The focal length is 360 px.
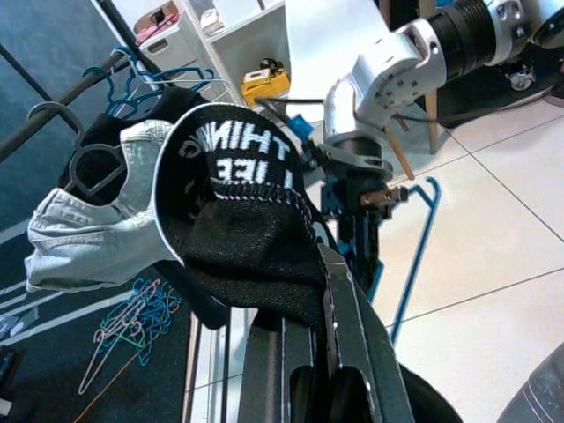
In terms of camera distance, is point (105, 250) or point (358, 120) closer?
point (358, 120)

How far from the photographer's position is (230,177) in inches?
3.78

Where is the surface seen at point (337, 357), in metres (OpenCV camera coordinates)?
(0.010, 0.027, 0.066)

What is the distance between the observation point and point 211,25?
67.34 inches

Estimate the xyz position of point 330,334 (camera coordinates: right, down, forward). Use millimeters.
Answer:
(9, 25, 71)

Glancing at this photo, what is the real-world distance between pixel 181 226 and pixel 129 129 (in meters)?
0.504

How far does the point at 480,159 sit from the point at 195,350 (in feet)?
3.931

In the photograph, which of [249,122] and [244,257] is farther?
[249,122]

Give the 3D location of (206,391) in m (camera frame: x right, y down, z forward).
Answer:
(-0.232, 0.544, 1.069)

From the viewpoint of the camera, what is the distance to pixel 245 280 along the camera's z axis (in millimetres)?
82

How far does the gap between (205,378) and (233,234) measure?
1.159m

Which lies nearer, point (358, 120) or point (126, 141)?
point (358, 120)

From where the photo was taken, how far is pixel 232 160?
9.7cm

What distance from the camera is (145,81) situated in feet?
2.869

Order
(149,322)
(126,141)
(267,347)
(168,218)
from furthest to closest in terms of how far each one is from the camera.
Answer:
(149,322), (126,141), (168,218), (267,347)

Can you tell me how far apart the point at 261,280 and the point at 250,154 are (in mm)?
36

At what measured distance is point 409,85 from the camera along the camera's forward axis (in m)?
0.309

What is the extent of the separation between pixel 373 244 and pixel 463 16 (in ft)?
0.668

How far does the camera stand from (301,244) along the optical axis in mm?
89

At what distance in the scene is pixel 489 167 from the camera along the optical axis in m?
1.244

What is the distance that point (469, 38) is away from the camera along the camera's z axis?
0.286 meters

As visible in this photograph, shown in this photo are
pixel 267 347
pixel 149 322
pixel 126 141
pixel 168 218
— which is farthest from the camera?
pixel 149 322
